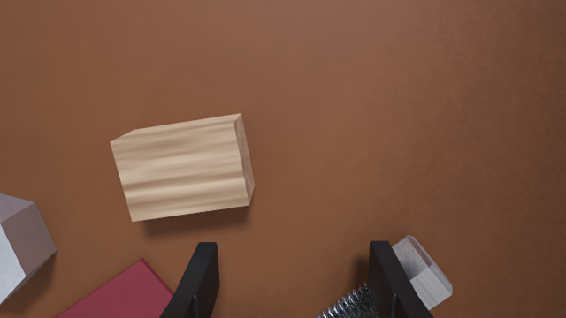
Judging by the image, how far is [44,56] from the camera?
14.3cm

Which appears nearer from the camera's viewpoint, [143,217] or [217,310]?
[143,217]

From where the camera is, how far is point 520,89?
0.144 metres

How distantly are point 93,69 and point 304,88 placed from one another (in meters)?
0.079

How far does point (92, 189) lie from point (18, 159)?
0.031 m

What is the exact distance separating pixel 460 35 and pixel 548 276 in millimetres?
109

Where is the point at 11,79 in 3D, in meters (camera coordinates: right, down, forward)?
(-0.102, -0.030, 0.145)

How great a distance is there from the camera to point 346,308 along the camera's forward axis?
0.153 m

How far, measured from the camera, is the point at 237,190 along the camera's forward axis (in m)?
0.133

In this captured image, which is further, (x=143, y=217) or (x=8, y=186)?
(x=8, y=186)

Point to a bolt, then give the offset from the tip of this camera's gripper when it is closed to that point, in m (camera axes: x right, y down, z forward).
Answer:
(417, 274), offset (0.044, 0.002, -0.005)

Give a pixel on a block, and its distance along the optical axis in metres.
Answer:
(185, 167), 0.131 metres

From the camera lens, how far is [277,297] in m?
0.168

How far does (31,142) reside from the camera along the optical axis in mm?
151

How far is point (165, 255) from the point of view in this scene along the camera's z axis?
0.164 metres

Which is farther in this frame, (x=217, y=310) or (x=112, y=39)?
(x=217, y=310)

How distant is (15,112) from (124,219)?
0.058 meters

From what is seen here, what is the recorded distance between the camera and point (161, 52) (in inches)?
5.59

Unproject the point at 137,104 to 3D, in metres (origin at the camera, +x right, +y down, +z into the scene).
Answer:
(-0.055, -0.021, 0.147)
